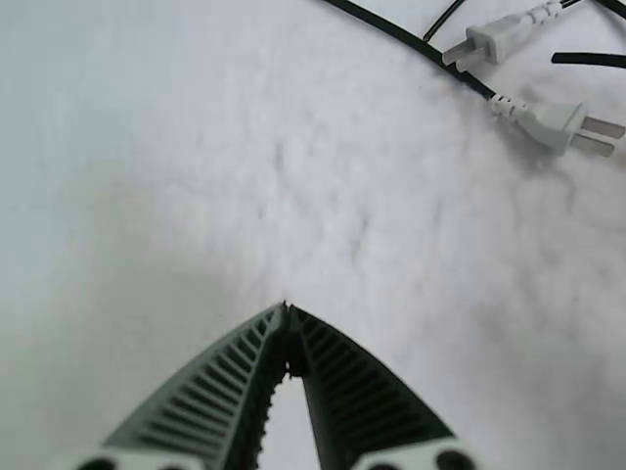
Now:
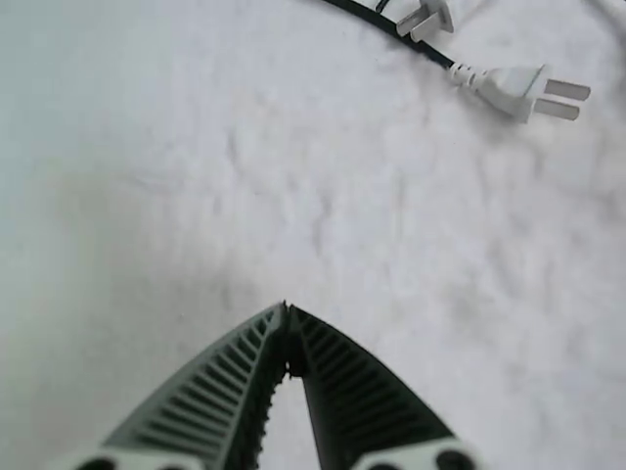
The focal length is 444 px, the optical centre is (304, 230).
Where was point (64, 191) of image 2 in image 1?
[115, 187]
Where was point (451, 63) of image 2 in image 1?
[492, 94]
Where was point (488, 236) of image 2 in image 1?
[518, 262]
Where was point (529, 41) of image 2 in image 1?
[569, 79]
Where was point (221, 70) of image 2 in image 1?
[272, 85]
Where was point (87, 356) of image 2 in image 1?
[126, 345]
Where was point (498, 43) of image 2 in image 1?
[539, 79]
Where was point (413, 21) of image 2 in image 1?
[458, 52]
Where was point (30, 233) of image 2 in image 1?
[81, 224]
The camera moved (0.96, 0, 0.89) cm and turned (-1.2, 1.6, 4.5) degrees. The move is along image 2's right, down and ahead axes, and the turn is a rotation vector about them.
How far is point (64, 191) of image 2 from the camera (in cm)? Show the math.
Match in image 1: (115, 187)
Lens distortion: small
Corrected for the turn = (115, 187) rotated by (1.2, -1.6, -4.5) degrees = (97, 193)
Shift in x = 97 - 64 = 33 px
Pixels from centre = 97 - 304 = -207 px
Depth = (focal length · move right - pixels from centre · move ahead) / shift = (444 · 0.96 - (-207) · 0.89) / 33 = (426.24 - (-184.23)) / 33 = 610.47 / 33 = 18.5 cm
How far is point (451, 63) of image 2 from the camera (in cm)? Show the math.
Match in image 1: (492, 94)
Lens distortion: small
Corrected for the turn = (492, 94) rotated by (1.2, -1.6, -4.5) degrees = (467, 71)
Shift in x = 467 - 451 = 16 px
Pixels from centre = 467 - 304 = 163 px
Depth = (focal length · move right - pixels from centre · move ahead) / shift = (444 · 0.96 - 163 · 0.89) / 16 = (426.24 - 145.07) / 16 = 281.17 / 16 = 17.6 cm
